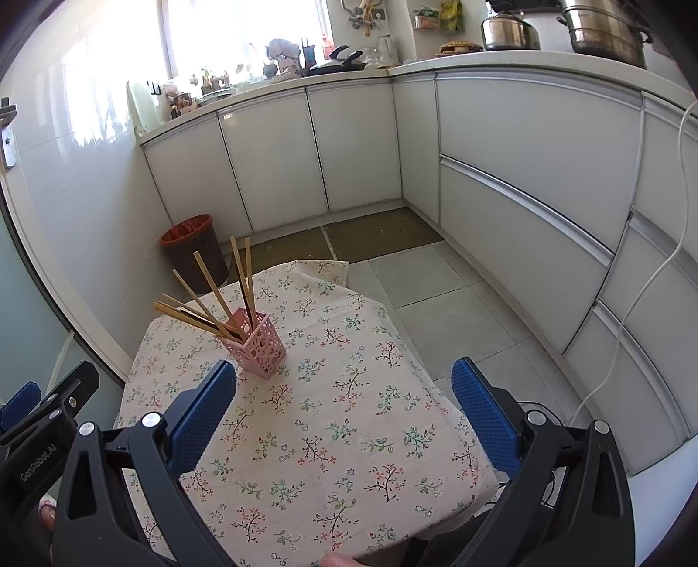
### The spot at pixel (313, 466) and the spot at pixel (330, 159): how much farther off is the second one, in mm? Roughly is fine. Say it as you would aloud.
eight hundred sixty millimetres

